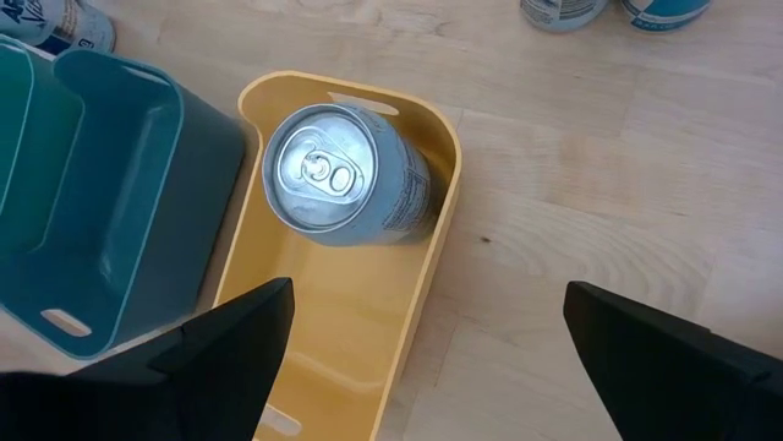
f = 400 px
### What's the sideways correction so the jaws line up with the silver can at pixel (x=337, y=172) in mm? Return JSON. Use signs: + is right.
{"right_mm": -33}

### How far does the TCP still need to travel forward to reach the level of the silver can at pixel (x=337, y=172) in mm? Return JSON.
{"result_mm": 65}

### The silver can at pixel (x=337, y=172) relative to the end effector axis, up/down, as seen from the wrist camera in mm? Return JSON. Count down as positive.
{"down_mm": -18}

